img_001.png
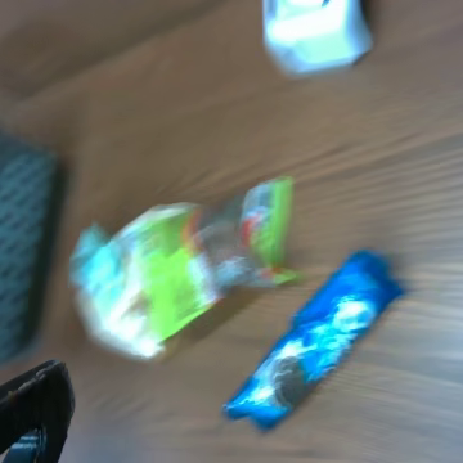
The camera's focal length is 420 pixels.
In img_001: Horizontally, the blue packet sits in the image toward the right.
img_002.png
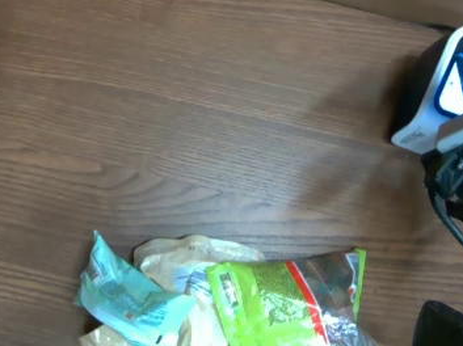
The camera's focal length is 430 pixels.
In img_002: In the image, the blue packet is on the left.
